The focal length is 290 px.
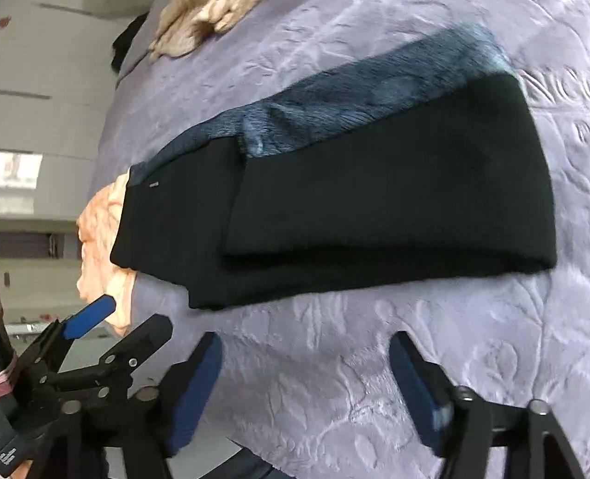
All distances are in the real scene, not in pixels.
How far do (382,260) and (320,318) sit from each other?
0.067 m

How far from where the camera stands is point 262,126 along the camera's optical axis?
23.1cm

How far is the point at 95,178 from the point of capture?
0.814m

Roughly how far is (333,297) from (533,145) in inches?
6.37

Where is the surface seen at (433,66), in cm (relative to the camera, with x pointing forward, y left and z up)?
(13.7, -8.4, 10.9)

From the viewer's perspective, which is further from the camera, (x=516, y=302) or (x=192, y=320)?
(x=192, y=320)

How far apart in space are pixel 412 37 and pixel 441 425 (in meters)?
0.271

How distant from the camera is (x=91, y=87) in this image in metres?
1.350

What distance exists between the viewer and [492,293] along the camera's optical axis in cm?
13.0

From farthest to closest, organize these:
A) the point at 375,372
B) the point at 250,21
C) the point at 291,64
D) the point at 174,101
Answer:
the point at 174,101 → the point at 250,21 → the point at 291,64 → the point at 375,372

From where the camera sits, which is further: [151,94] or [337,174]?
[151,94]

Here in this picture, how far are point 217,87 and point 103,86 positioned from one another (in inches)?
71.03

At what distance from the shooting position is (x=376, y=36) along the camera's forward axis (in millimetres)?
212

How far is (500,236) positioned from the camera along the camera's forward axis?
0.107 metres

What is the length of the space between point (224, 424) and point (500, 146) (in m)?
0.351

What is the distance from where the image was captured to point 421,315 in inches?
6.06

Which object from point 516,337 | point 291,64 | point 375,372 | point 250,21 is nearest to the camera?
point 516,337

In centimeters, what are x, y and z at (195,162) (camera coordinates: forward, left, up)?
(32.1, 11.9, 9.4)

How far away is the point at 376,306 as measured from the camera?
0.174 meters

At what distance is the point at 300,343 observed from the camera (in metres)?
0.212

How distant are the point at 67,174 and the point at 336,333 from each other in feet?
6.135

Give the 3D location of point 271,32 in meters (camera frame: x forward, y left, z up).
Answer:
(0.313, 0.035, 0.285)
